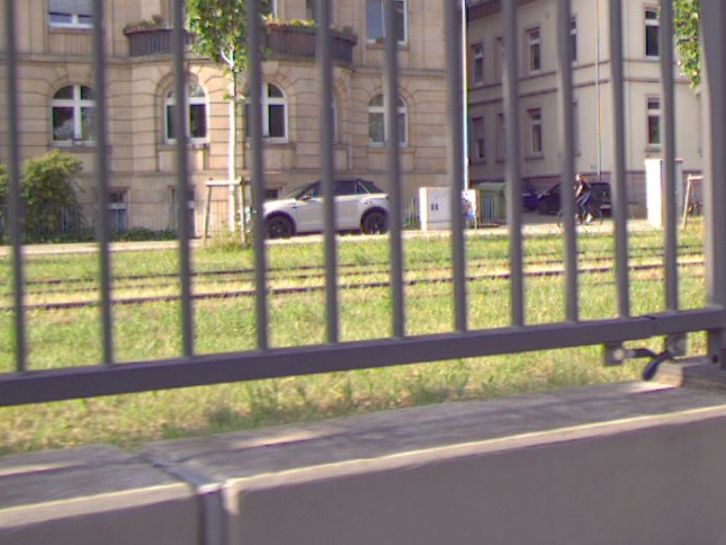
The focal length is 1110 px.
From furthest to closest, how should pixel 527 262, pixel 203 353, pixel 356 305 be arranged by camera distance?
pixel 527 262, pixel 356 305, pixel 203 353

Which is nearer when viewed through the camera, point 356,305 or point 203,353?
point 203,353

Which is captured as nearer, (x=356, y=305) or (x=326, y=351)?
(x=326, y=351)

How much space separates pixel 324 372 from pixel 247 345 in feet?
3.23

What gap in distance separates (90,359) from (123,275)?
19.8 feet

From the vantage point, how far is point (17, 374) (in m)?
4.57

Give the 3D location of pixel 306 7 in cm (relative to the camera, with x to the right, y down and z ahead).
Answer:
(-9, -43, 188)

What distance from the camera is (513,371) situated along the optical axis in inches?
163

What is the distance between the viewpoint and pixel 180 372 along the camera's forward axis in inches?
178

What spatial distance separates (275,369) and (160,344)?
126cm

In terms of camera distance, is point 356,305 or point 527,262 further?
point 527,262

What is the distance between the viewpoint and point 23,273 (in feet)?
37.9

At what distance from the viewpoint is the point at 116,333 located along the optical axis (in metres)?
5.85

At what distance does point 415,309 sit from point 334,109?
1244 inches

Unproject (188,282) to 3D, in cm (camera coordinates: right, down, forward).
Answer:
(-151, 7, 1004)

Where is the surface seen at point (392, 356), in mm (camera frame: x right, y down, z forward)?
(132, 332, 4695)

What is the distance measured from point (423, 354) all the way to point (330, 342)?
1.66ft

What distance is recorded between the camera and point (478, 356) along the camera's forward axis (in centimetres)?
441

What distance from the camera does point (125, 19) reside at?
35.8 metres

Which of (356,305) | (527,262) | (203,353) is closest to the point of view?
(203,353)

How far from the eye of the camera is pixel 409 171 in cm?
4040

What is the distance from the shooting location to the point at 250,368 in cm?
450

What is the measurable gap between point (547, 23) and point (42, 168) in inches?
1229
